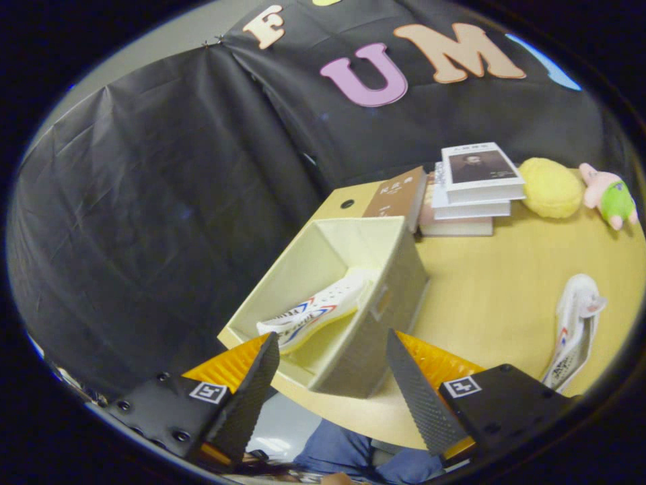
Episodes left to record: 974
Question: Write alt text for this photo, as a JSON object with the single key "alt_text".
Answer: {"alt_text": "Wrist-camera view of a gripper above a wooden table with a bin, white shoes, books and soft-looking toys in front of a black backdrop."}

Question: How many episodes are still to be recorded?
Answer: 974 episodes

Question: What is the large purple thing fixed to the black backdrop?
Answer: A letter U

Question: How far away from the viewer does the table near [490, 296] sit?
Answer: 282 mm from the camera.

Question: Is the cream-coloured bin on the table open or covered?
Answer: The bin is open at the top.

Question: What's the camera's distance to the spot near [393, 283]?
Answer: 260 mm from the camera.

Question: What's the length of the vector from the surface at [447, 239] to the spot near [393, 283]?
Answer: They're about 263 mm apart.

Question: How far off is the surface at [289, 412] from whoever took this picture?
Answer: Its depth is about 1062 mm.

